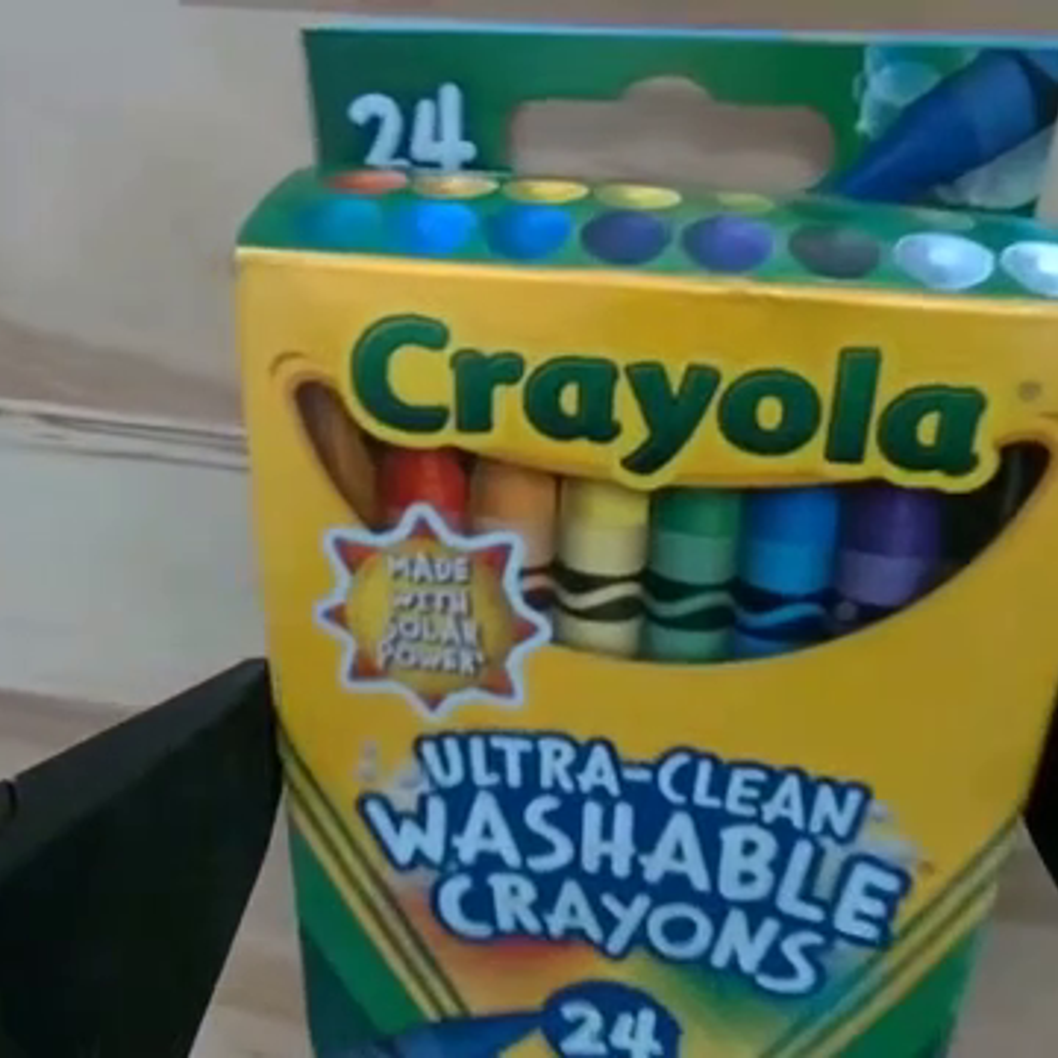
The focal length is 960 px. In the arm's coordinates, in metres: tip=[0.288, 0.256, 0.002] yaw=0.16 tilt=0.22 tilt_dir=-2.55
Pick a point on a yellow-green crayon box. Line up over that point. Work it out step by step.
Yellow-green crayon box: pixel (695, 589)
Where the gripper would land: (656, 698)
Offset right in the image ≈ 0.005 m
Offset up in the image ≈ 0.024 m
Image right, in the arm's axes = (cos(yaw), sin(yaw)) = (cos(0.16), sin(0.16)) = (0.987, 0.159)
Image up, in the arm's axes = (-sin(yaw), cos(yaw)) = (-0.159, 0.987)
Move = offset right × image right + offset up × image up = 0.005 × (0.987, 0.159) + 0.024 × (-0.159, 0.987) = (0.001, 0.024) m
New position = tip + move = (0.288, 0.256) + (0.001, 0.024) = (0.289, 0.280) m
Length of the move = √(0.001² + 0.024²) = 0.024 m
Lined up before the move (within 0.02 m)? 0.024 ≥ 0.02, so no
